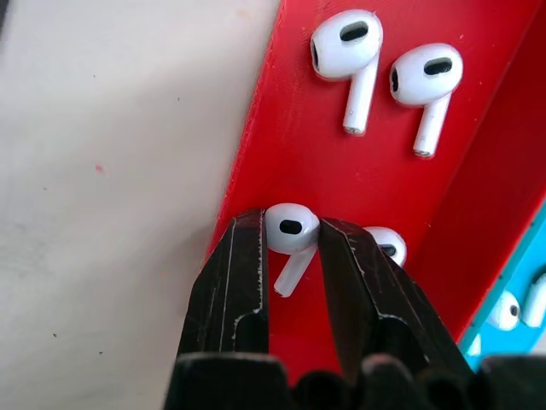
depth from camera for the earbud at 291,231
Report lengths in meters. 0.092 meters
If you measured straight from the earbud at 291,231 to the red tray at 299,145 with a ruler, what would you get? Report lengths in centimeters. 2.6 centimeters
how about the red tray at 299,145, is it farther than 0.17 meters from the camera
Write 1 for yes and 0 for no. 0
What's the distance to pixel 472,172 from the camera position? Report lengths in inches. 4.2 inches
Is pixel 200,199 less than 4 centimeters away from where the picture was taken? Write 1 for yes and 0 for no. 0
